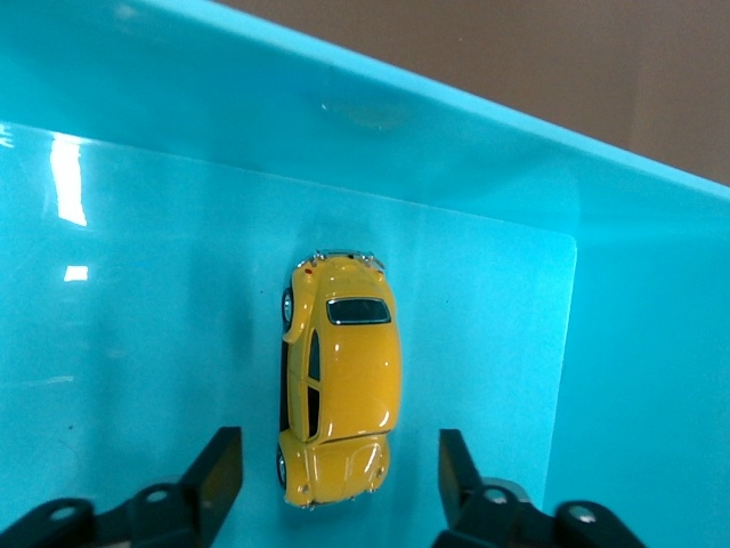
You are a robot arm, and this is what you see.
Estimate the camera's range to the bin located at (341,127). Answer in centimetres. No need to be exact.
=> 13 centimetres.
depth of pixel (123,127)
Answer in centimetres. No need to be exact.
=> 14 centimetres.
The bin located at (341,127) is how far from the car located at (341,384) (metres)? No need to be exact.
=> 0.09 metres.
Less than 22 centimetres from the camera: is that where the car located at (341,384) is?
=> Yes.
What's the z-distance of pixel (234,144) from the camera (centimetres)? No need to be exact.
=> 15 centimetres.
